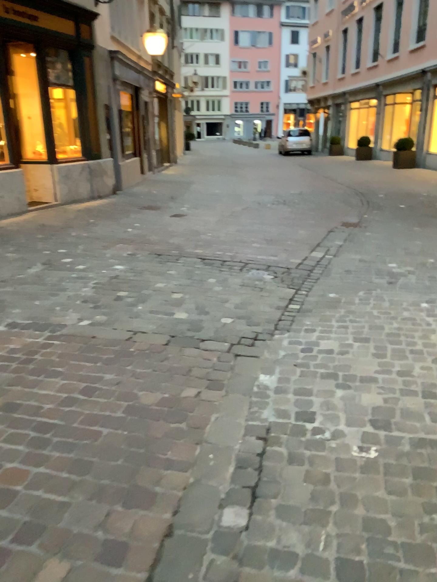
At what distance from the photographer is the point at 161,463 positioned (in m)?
1.97

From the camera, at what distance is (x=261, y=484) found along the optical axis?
6.08ft

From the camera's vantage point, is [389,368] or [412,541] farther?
[389,368]

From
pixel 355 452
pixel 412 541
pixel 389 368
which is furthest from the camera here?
pixel 389 368

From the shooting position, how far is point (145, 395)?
97.6 inches

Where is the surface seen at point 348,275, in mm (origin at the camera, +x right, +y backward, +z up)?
(1231, -4516, 90)

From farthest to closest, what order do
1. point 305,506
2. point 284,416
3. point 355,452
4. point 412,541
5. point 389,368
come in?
point 389,368 → point 284,416 → point 355,452 → point 305,506 → point 412,541

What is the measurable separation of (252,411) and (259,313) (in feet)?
4.37

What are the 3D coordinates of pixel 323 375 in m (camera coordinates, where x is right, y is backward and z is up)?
(0.59, -2.68, -0.51)

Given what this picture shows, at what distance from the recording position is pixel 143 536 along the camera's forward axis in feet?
5.28

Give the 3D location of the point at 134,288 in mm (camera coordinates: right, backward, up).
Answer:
(-724, -4168, -36)

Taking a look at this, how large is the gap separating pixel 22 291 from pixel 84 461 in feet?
8.46

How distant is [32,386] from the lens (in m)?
2.54

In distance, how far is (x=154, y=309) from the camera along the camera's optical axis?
368cm

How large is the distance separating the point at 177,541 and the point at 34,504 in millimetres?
551

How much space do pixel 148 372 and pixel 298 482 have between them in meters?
1.14

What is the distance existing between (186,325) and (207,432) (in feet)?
4.17

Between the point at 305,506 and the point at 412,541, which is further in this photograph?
the point at 305,506

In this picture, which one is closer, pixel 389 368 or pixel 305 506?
pixel 305 506

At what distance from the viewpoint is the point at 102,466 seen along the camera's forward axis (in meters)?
1.94

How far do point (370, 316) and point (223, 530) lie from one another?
87.7 inches

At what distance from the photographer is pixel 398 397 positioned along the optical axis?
2.40 meters

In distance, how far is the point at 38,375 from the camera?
266 centimetres
